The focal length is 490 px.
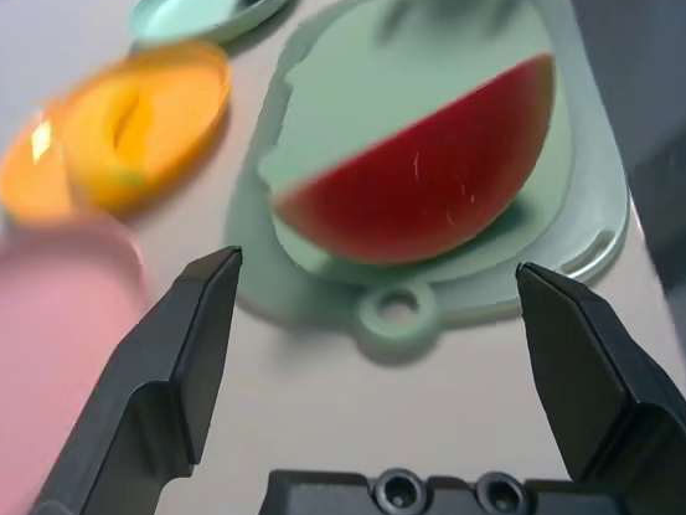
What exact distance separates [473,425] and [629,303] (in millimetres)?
81

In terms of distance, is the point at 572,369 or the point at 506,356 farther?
the point at 506,356

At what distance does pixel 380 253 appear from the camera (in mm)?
218

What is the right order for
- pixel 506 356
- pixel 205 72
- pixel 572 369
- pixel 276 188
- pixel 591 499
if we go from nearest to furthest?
1. pixel 591 499
2. pixel 572 369
3. pixel 506 356
4. pixel 276 188
5. pixel 205 72

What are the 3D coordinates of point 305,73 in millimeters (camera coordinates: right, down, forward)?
(-29, -142, 375)

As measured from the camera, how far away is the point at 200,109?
1.266 ft

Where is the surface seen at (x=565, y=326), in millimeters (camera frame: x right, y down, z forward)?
(45, 14, 101)

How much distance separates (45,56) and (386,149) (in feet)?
1.795

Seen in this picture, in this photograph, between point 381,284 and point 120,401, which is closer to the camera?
point 120,401

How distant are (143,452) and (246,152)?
11.09 inches

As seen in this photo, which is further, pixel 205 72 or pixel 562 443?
pixel 205 72

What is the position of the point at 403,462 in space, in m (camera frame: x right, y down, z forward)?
(0.023, 0.078, 0.187)

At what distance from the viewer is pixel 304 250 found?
261 mm

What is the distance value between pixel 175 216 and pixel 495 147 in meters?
0.206

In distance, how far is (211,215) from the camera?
307 mm

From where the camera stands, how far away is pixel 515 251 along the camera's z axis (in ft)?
0.723

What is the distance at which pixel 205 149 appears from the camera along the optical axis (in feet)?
1.164

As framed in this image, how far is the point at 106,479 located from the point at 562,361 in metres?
0.085

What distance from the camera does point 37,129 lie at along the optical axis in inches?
15.82

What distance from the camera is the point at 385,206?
0.685ft

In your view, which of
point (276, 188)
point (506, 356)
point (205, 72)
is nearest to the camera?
point (506, 356)

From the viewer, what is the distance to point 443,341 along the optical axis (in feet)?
0.695

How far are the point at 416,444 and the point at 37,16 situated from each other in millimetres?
784
